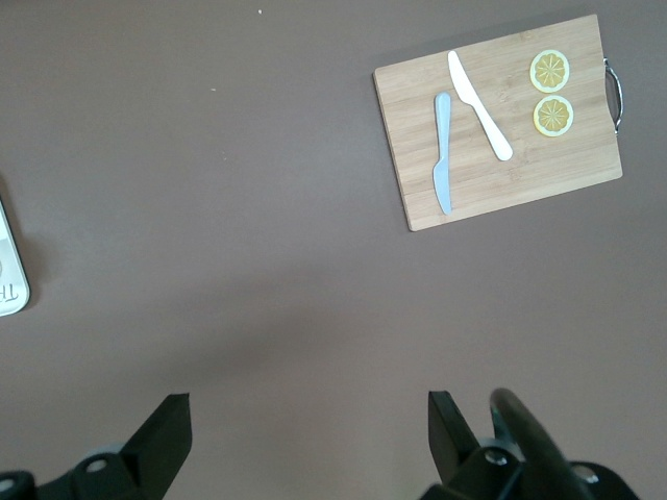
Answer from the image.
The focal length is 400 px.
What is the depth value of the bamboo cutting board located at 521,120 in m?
0.589
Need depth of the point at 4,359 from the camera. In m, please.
0.611
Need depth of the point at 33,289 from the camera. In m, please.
0.599
